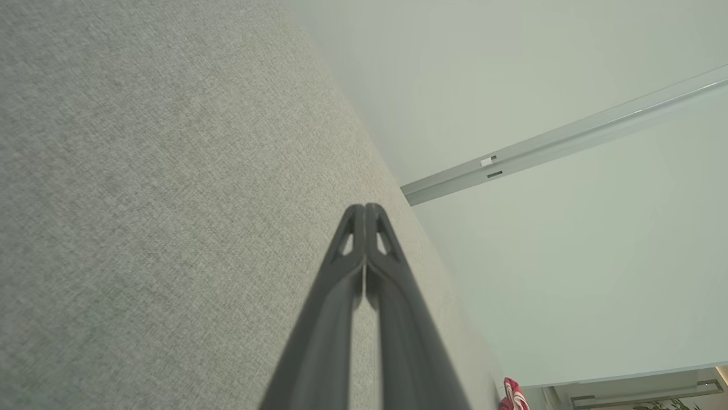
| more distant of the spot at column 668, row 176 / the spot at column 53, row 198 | spot at column 668, row 176 |
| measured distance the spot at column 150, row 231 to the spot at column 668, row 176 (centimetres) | 90.7 |
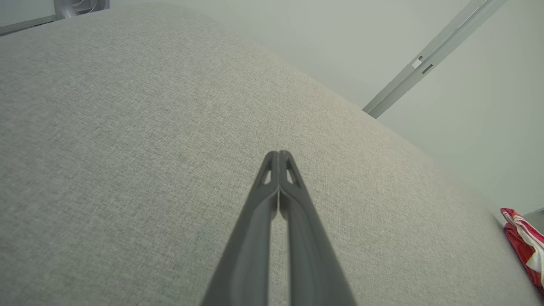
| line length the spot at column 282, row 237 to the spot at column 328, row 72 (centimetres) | 65.5 |
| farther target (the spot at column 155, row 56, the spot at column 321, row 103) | spot at column 321, row 103 |
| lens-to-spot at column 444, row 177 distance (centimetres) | 42.6 |
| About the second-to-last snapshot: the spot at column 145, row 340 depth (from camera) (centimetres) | 13.4 |
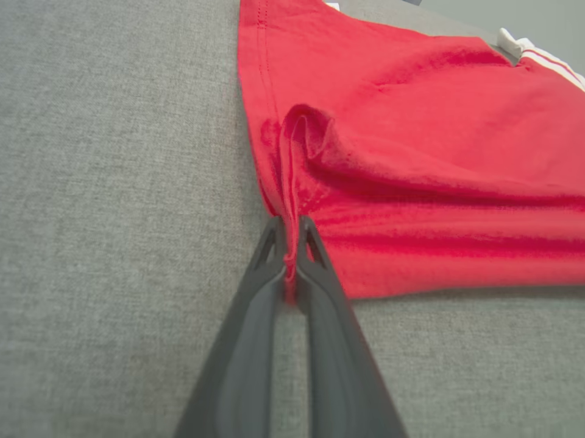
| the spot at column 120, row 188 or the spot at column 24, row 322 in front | spot at column 24, row 322 |
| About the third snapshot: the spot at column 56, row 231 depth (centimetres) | 10.0 |
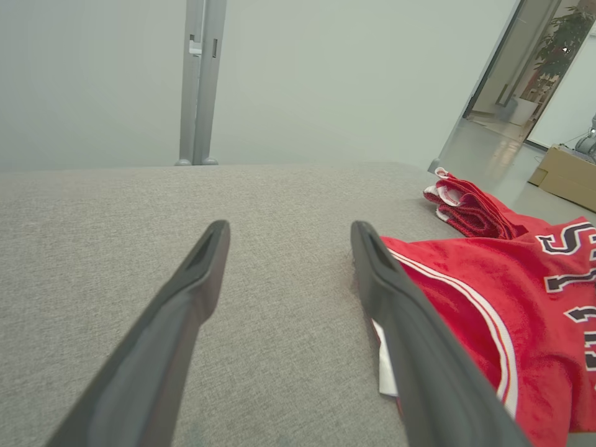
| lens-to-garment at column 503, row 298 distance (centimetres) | 24.0 |
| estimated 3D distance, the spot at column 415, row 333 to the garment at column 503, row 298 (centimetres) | 21.8 |
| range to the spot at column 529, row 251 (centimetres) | 25.6 |
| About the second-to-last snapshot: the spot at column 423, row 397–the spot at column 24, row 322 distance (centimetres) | 14.1 |
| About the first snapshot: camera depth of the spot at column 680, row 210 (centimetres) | 70.0 |
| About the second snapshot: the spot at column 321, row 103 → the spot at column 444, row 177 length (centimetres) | 31.9 |
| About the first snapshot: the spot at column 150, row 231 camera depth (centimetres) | 14.7 |
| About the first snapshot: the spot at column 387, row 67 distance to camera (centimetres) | 66.8 |
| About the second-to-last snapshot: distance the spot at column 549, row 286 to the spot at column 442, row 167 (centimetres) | 8.4 |
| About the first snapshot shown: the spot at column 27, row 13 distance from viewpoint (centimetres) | 12.7 |
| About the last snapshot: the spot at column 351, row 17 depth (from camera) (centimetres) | 71.9 |
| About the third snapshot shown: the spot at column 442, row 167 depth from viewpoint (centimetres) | 15.5 |
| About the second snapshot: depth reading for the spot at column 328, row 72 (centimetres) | 71.1 |
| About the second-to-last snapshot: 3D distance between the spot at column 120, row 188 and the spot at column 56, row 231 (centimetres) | 2.6 |
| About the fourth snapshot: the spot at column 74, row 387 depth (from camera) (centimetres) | 15.6 |
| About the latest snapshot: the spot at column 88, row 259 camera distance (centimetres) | 22.5 |
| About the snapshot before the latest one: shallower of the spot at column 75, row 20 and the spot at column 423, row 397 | spot at column 423, row 397 |
